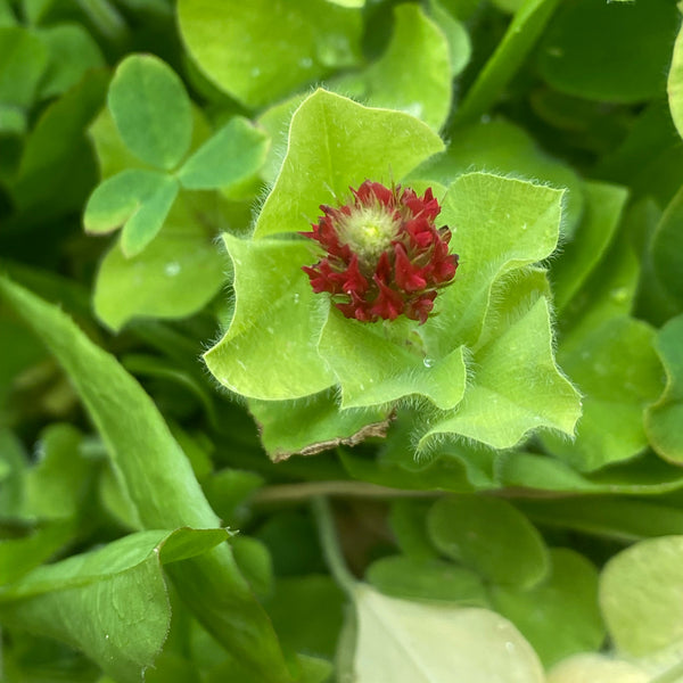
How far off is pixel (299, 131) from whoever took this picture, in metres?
Pixel (299, 131) sits about 0.156 metres away.

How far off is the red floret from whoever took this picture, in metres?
The red floret sits about 0.152 metres away.

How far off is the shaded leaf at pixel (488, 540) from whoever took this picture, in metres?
The shaded leaf at pixel (488, 540) sits about 0.195 metres away.

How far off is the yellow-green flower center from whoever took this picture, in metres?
The yellow-green flower center sits about 0.151 metres away.

